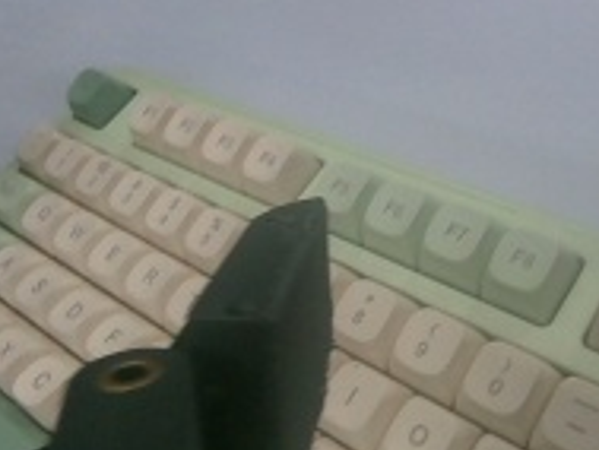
**The keyboard near column 83, row 270 — depth?
a. 14 inches
b. 9 inches**
b. 9 inches

**Can you measure the keyboard near column 83, row 270 to point column 153, row 410?
a. 6 inches
b. 13 inches
c. 1 inch
d. 3 inches**
a. 6 inches

**So how far away from us is point column 305, row 375 in this picture?
a. 7 inches
b. 26 inches
c. 13 inches
d. 4 inches**
d. 4 inches

**How far does the camera sit from point column 68, row 194?
a. 14 inches
b. 10 inches
c. 7 inches**
b. 10 inches

